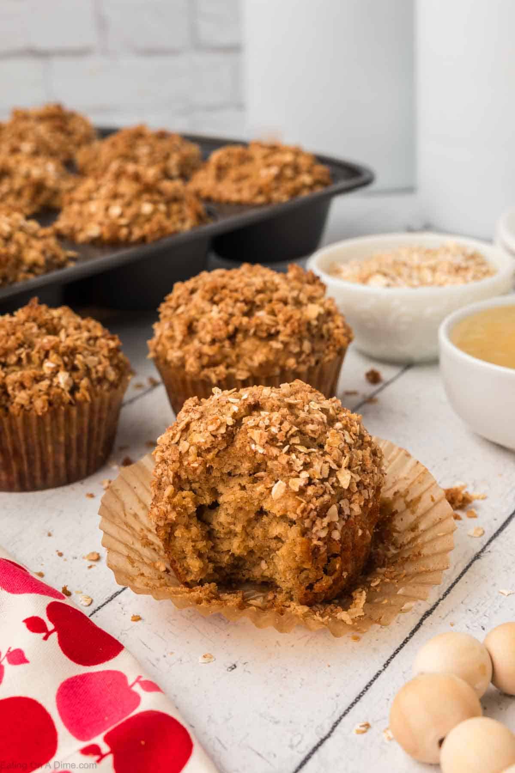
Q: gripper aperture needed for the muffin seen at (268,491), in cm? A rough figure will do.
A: I'd put it at 7 cm.
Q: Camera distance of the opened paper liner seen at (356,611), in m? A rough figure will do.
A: I'd say 0.42 m.
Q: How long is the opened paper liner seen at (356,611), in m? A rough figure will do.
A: About 0.11 m.
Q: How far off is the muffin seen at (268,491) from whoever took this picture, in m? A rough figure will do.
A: It's 0.43 m away.
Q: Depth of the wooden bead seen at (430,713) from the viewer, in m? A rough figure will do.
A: Maybe 0.37 m.
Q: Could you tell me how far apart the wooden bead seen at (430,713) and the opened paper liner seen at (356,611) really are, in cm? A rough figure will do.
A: That's roughly 5 cm.
